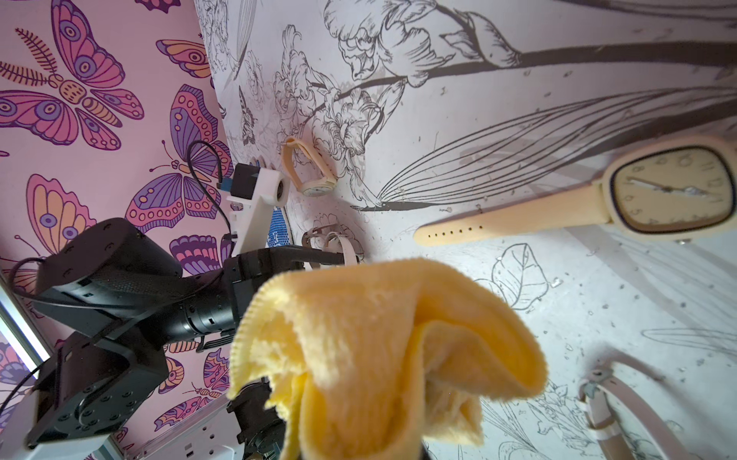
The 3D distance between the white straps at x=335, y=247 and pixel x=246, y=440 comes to three hundred fifty-six millimetres.
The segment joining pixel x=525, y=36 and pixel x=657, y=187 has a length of seventy-eight millimetres.
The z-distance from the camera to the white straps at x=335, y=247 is two hundred sixty-five millimetres.
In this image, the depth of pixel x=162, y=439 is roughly six hundred sixty-seven millimetres.
